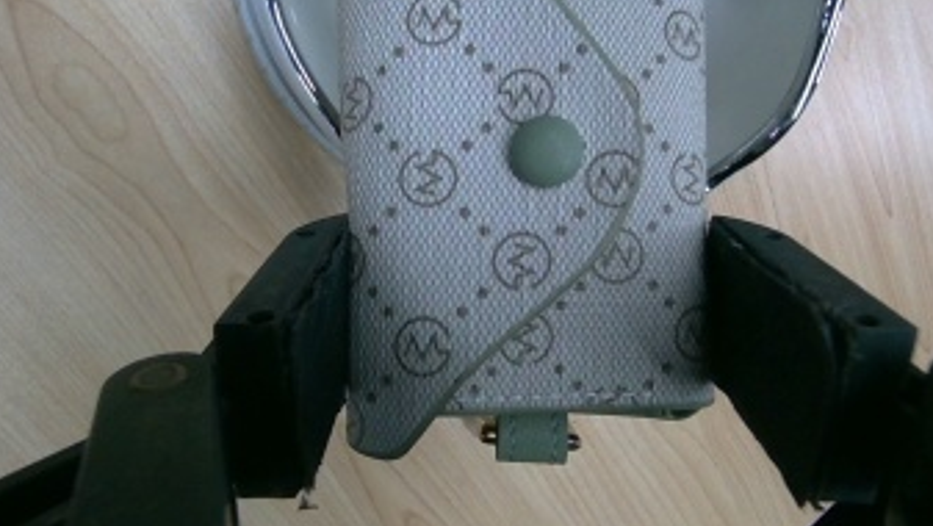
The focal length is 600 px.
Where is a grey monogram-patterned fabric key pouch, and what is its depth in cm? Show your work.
Location: (521, 164)
Edge pixels: (351, 172), (702, 164)
Apparent size = sqrt((702 - 351)^2 + (172 - 164)^2) = 351 px
True size: about 4.9 cm
Distance from the camera = focal length * true size / apparent size = 600 * 4.9 / 351 = 8.4 cm
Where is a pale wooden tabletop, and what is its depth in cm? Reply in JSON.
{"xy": [70, 95], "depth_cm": 17.0}
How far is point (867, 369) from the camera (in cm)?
6.3
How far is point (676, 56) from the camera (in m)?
0.083
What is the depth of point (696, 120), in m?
0.084
